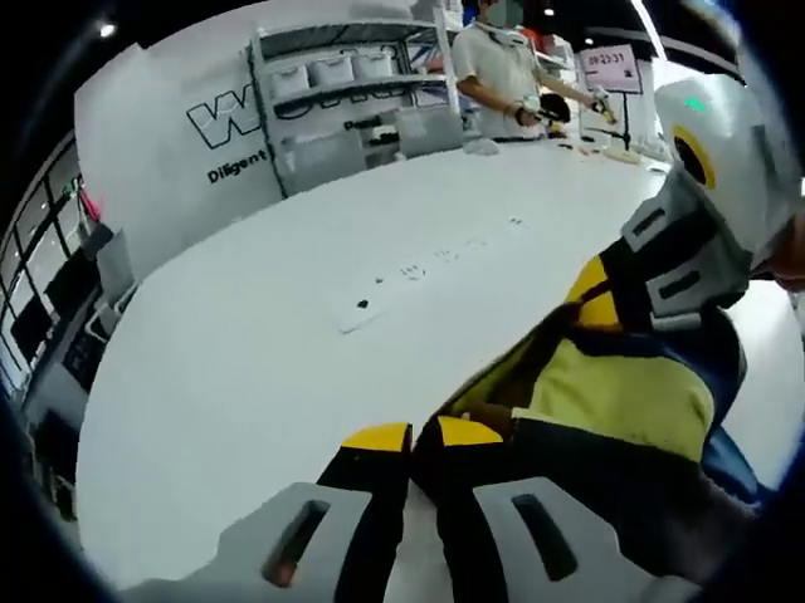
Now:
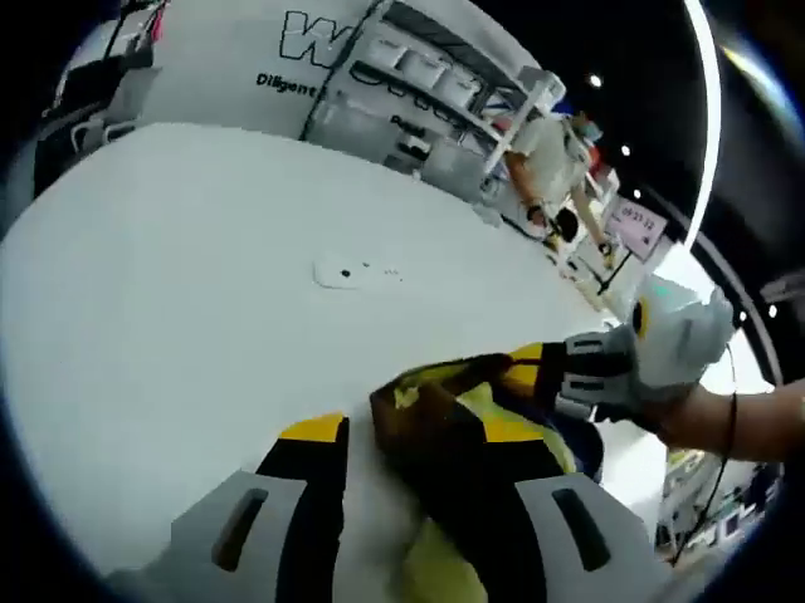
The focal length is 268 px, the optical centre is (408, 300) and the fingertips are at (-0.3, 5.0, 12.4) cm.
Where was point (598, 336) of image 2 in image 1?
[654, 202]
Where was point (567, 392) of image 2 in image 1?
[661, 308]
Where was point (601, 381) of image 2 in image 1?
[693, 267]
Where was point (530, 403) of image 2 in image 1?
[628, 336]
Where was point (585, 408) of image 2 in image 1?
[693, 316]
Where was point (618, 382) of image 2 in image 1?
[714, 257]
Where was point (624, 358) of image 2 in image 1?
[701, 215]
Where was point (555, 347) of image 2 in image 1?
[616, 251]
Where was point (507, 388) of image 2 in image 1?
[592, 331]
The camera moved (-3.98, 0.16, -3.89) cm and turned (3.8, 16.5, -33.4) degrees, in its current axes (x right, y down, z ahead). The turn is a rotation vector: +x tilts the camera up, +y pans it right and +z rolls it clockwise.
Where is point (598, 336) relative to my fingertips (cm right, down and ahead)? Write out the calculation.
In image 1: (654, 202)
Lens distortion: too large to triangulate
Depth ~ 18.5 cm
Right of the camera ~ 16.1 cm
Down from the camera ~ 3.0 cm
From the fingertips = (right, down, depth) - fingertips = (16.1, 3.0, 18.5) - (-0.3, 5.0, 12.4) = (16.4, -2.0, 6.1) cm
Is that point where the fingertips would close? no
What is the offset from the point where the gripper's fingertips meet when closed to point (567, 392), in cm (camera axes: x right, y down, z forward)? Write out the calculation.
In image 1: (661, 308)
Lens distortion: too large to triangulate
Depth ~ 16.0 cm
Right of the camera ~ 11.5 cm
Down from the camera ~ 6.6 cm
From the fingertips = (right, down, depth) - fingertips = (11.5, 6.6, 16.0) - (-0.3, 5.0, 12.4) = (11.8, 1.6, 3.6) cm
Is that point where the fingertips would close? no
